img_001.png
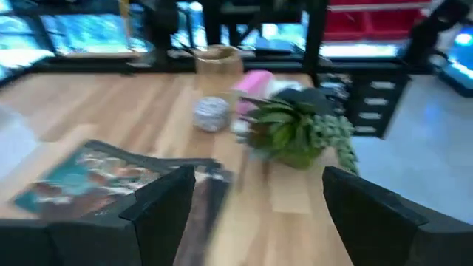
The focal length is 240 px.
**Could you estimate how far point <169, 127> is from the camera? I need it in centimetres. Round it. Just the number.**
43

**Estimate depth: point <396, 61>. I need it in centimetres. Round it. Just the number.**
60

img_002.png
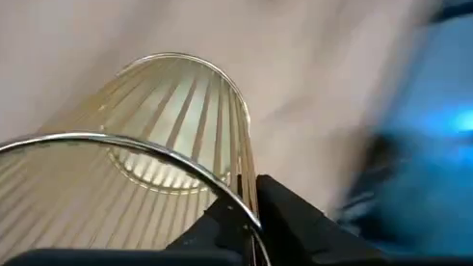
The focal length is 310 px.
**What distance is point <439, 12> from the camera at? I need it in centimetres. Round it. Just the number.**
45

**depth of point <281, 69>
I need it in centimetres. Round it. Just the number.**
33

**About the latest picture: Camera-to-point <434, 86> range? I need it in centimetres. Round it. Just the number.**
46

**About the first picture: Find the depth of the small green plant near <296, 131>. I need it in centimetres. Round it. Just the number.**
31

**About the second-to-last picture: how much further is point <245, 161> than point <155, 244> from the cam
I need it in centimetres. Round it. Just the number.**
29

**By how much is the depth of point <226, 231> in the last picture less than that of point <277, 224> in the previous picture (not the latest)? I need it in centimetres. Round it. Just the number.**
21

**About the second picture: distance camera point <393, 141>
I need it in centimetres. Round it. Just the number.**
43

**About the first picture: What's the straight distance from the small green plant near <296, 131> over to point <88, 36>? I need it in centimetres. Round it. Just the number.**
333

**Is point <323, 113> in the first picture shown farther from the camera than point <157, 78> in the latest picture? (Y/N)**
Y

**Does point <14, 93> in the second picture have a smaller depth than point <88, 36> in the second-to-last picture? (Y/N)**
Y

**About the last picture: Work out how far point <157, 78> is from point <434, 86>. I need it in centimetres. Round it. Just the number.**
39

